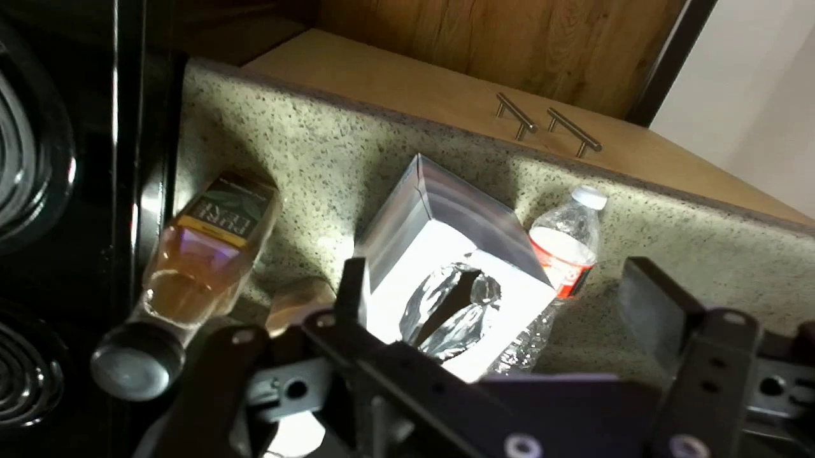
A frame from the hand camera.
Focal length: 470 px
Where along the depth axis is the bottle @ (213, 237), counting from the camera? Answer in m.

0.311 m.

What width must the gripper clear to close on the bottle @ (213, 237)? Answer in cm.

5.8 cm.

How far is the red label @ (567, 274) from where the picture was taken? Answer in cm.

40.5 cm.

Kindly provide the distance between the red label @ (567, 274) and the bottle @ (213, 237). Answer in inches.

11.2 in.

